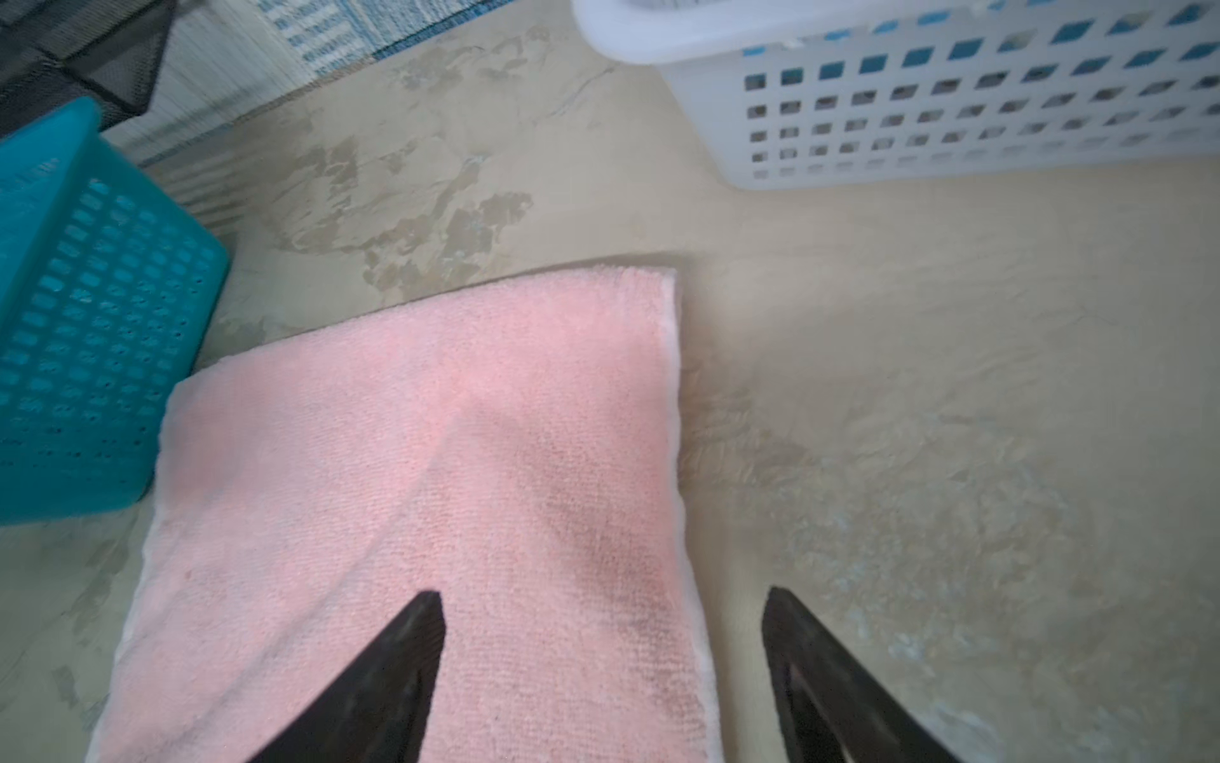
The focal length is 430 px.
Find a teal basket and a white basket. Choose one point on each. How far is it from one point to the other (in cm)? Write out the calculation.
Teal basket: pixel (112, 266), depth ≈ 27.3 cm
White basket: pixel (845, 91), depth ≈ 13.1 cm
Difference in the image plane ≈ 38.7 cm
Depth difference = 27.3 - 13.1 = 14.2 cm
Straight-line distance = sqrt(difference in the image plane^2 + depth difference^2) = sqrt(38.7^2 + 14.2^2) = 41.2 cm
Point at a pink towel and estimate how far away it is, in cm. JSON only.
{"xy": [442, 443], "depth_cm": 22.2}
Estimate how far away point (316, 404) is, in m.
0.263
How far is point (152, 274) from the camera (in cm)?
29.5
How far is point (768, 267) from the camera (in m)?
0.194
